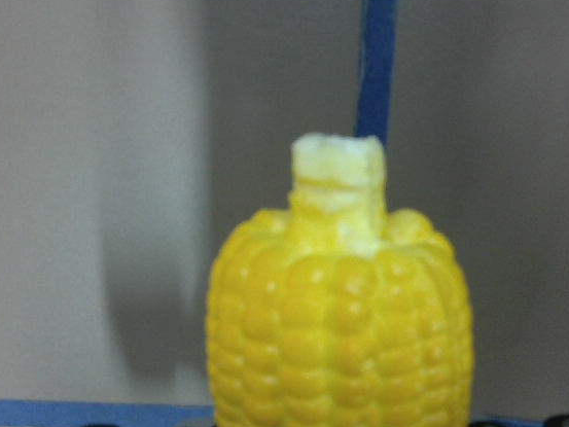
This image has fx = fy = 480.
Depth-wise, of pixel (507, 410) and the corn located at (338, 349), the nearer is the corn located at (338, 349).
The camera sees pixel (165, 129) at a depth of 0.14 m.
In this image, the depth of pixel (522, 111) is roughly 0.14 m.
